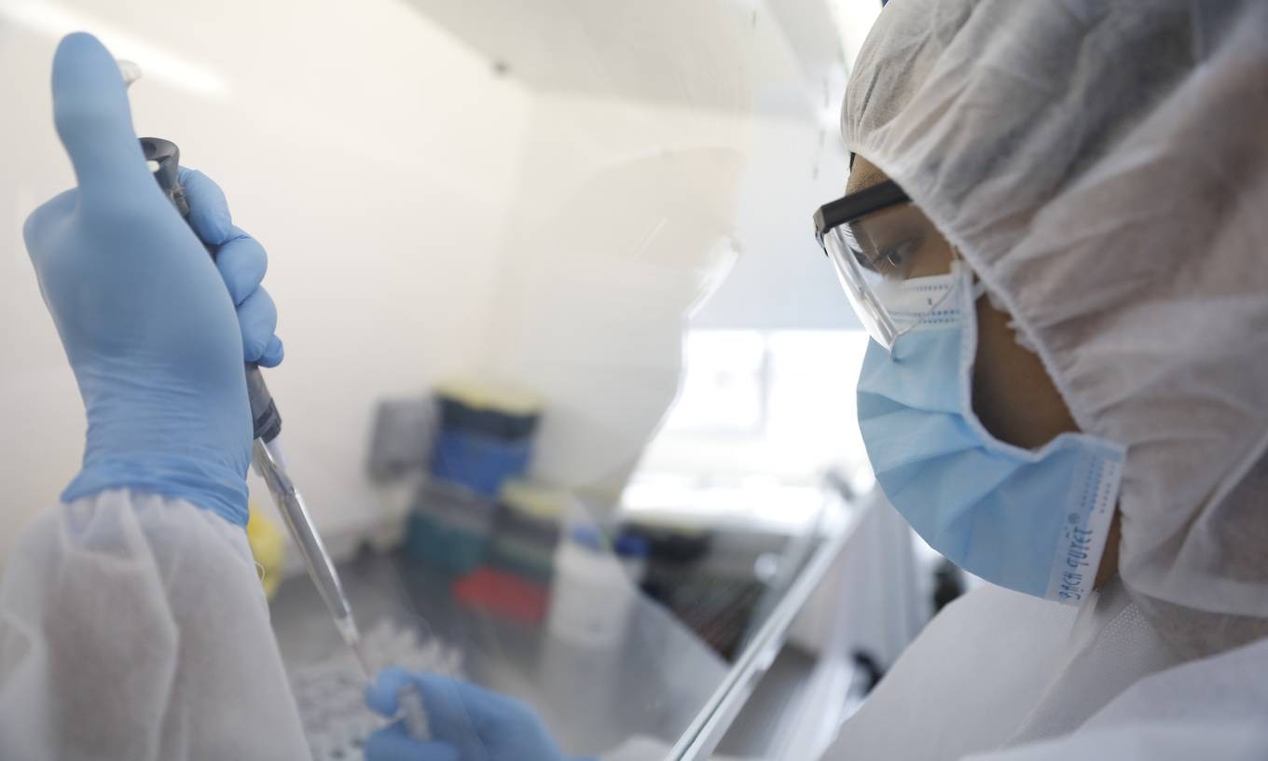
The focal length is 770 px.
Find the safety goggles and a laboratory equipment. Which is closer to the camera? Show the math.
Safety goggles: at (885, 259), depth ~ 31.0 cm
Laboratory equipment: at (267, 426), depth ~ 25.2 cm
Comparison: 25.2 < 31.0
Answer: laboratory equipment
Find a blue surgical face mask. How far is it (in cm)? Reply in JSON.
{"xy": [975, 467], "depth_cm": 28.4}
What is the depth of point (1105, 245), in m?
0.235
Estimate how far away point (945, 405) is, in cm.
28.3
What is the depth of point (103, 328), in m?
0.201
